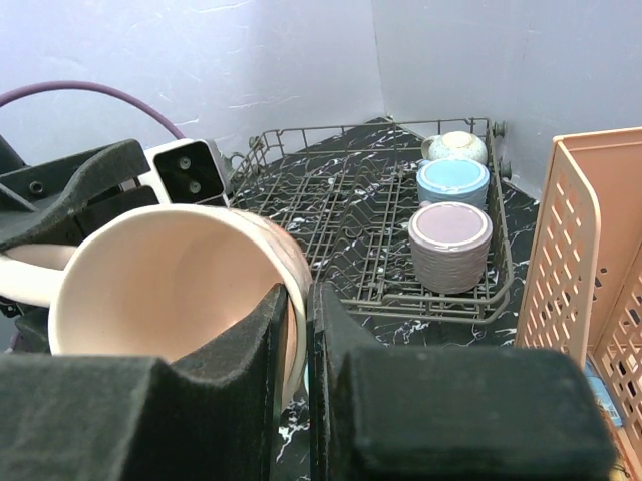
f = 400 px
nearest to cam (the surface at (130, 274)|the surface at (202, 301)) = The surface at (130, 274)
less depth (the surface at (618, 178) vs the surface at (607, 372)) = The surface at (618, 178)
the surface at (37, 313) vs the surface at (303, 413) farther = The surface at (303, 413)
